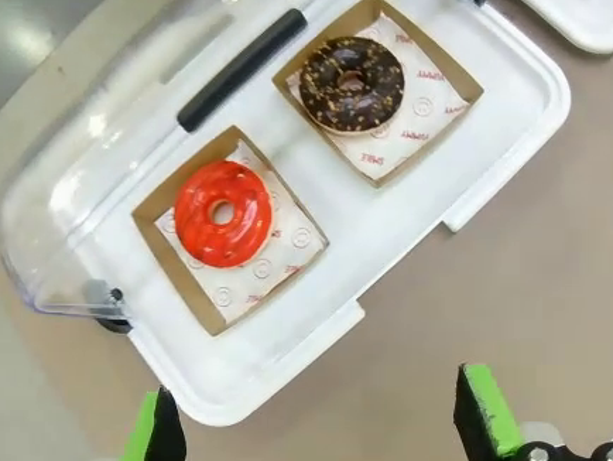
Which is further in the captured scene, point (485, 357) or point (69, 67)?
point (69, 67)

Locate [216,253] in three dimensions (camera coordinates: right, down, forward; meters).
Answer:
(-0.077, 0.020, 0.433)

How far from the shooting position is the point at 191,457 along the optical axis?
0.449m

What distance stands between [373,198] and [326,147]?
0.202 feet

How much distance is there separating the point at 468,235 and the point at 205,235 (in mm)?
228

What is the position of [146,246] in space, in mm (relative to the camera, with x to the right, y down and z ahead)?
(-150, 15, 462)

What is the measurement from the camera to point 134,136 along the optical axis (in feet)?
1.007

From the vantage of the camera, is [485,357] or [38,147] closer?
[38,147]

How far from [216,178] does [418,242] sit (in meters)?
0.183

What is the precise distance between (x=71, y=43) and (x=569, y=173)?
1.720 meters

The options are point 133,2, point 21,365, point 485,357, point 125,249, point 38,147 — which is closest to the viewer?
point 38,147

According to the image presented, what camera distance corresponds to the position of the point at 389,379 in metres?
0.428

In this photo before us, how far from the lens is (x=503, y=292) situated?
42.1 cm

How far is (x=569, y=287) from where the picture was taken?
0.411m

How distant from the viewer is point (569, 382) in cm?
40.0

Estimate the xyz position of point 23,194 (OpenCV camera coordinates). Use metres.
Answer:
(-0.201, -0.026, 0.325)

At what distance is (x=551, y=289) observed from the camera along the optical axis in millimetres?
414

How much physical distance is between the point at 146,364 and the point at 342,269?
211 millimetres

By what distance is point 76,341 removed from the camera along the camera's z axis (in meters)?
0.486

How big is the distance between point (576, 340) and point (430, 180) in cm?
19.5

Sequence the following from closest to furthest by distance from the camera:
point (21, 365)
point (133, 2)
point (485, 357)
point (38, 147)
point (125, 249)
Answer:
point (38, 147) < point (485, 357) < point (125, 249) < point (21, 365) < point (133, 2)

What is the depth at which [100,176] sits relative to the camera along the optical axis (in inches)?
12.20

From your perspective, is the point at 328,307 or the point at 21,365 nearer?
the point at 328,307
